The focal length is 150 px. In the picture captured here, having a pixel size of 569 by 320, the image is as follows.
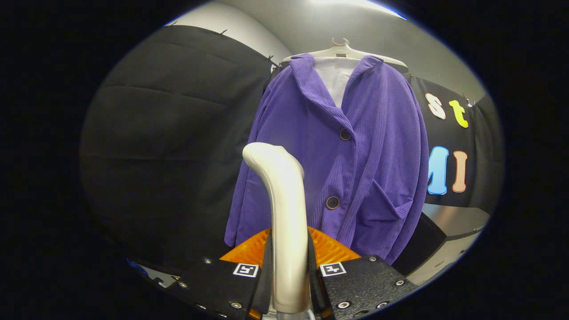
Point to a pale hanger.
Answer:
(342, 50)

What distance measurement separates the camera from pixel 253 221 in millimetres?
276

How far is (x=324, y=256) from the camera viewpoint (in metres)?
0.083

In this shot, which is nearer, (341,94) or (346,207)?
(346,207)

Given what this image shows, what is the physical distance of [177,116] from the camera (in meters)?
0.478

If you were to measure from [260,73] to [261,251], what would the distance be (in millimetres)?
1298

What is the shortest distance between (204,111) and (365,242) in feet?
2.734

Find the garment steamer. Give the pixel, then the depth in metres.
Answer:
[284,213], 0.121 metres

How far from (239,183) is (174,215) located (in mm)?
586

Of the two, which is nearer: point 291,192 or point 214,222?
point 291,192

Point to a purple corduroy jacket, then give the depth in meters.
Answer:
(364,146), 0.203 meters

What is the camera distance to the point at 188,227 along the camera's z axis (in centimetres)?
59.9

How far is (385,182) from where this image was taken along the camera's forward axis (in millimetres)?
189

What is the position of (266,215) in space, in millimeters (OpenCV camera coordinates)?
(-44, 110, 263)

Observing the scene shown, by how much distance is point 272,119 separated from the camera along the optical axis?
28.6 cm

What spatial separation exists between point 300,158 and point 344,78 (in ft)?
0.729

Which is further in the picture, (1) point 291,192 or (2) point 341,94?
(2) point 341,94

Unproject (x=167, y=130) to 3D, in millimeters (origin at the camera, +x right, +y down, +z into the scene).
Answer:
(-538, -177, 459)

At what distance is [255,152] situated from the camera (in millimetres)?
157

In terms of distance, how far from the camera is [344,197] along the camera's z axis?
0.197 m
